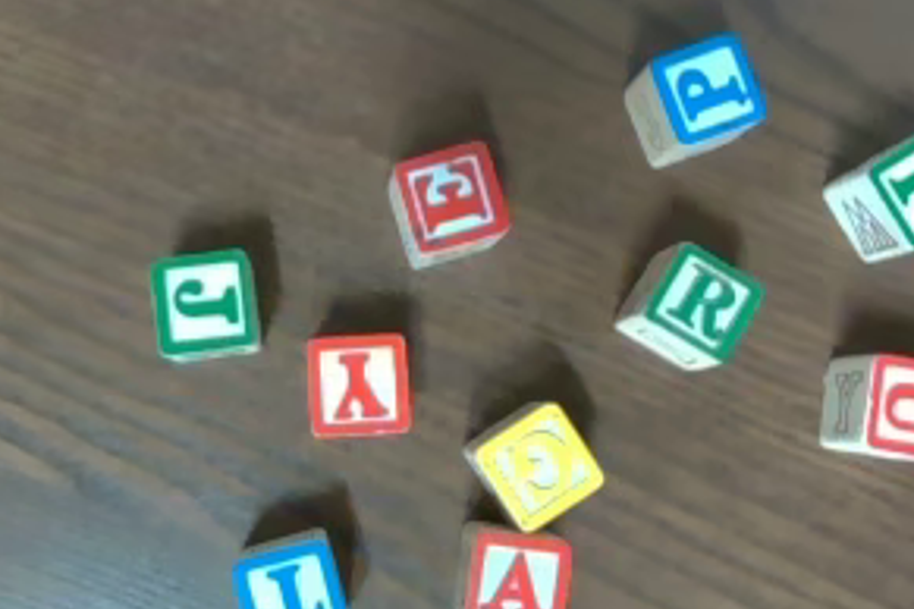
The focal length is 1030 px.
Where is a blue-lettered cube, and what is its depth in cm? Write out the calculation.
Position in the image: (290, 576)
Edge pixels: (239, 608), (339, 581)
Size in the image = √((339 - 239)² + (608 - 581)²) = 104 px
Actual size ≈ 3.1 cm
Distance = focal length × actual size / size in the image = 1030 × 3.1 / 104 = 30.7 cm
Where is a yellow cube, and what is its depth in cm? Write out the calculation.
Position in the image: (532, 463)
Edge pixels: (507, 422), (564, 509)
Size in the image = √((564 - 507)² + (509 - 422)²) = 104 px
Actual size ≈ 3.2 cm
Distance = focal length × actual size / size in the image = 1030 × 3.2 / 104 = 31.7 cm
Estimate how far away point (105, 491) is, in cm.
34.0
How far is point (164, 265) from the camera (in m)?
0.31
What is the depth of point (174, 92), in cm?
34.7
